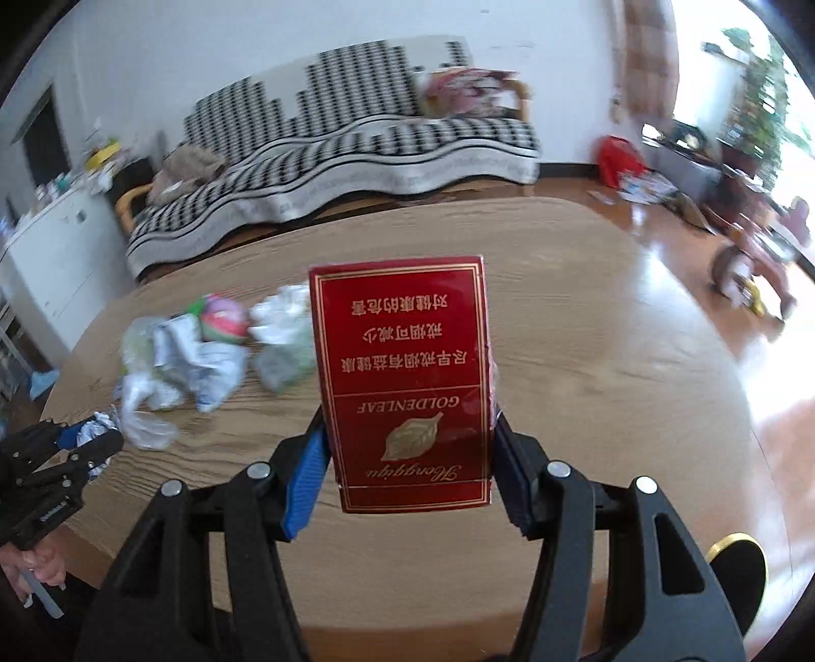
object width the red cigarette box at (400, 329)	5.4 cm
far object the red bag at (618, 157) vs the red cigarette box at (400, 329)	The red bag
